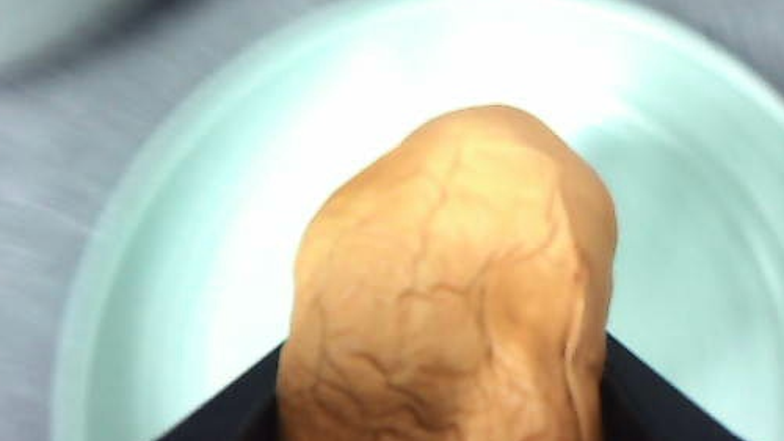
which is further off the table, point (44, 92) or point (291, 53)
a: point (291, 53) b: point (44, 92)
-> a
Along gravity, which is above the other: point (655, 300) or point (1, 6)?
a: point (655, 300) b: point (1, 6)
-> b
